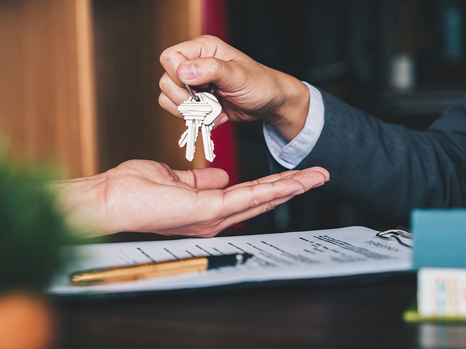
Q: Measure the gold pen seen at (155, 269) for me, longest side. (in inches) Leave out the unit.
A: 4.7
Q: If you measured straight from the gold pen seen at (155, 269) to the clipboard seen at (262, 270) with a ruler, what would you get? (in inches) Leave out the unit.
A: 2.8
